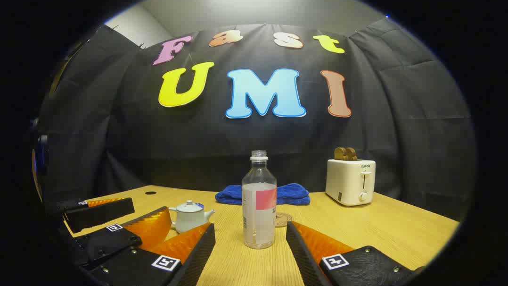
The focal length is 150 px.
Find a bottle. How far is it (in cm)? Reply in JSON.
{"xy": [258, 188], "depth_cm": 21.6}
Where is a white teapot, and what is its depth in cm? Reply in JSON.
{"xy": [193, 217], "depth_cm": 25.5}
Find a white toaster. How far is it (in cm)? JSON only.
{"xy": [350, 174], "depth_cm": 36.8}
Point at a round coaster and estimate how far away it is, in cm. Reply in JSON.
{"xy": [283, 217], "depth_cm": 36.5}
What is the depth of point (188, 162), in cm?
64.1
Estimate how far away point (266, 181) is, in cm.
22.1
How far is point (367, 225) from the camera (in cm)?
24.0
